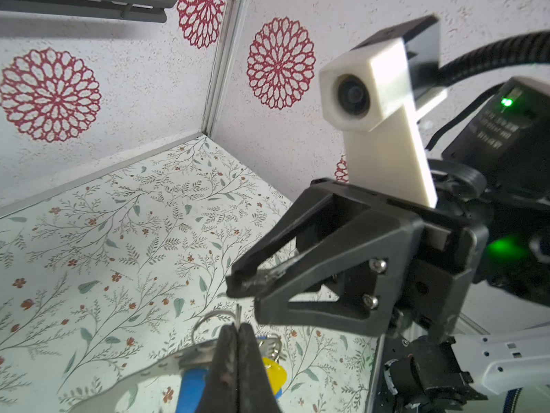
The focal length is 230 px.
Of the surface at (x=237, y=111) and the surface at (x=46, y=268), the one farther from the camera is the surface at (x=237, y=111).
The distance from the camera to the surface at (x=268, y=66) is 65.9 cm.
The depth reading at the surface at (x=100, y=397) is 28.4 cm.
